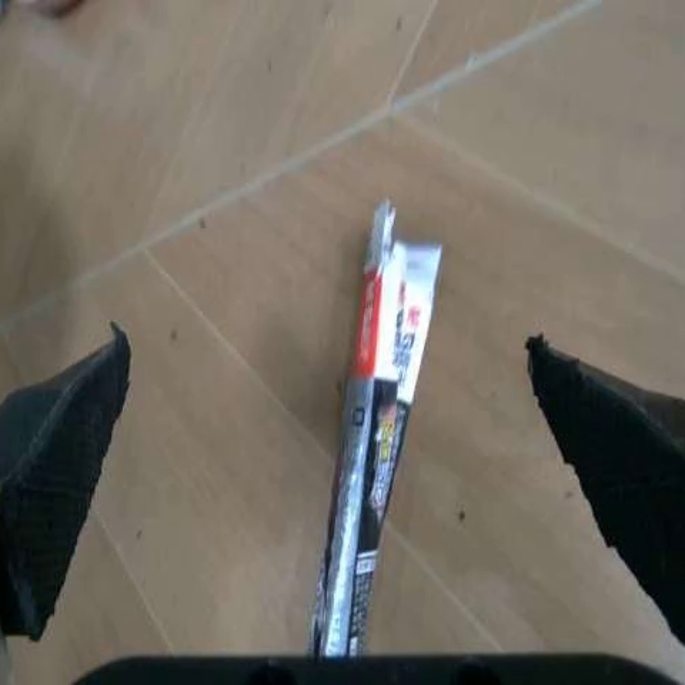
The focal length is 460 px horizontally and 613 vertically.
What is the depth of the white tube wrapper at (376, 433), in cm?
23.0
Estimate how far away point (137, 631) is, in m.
0.323
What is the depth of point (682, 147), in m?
0.194
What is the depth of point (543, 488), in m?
0.208
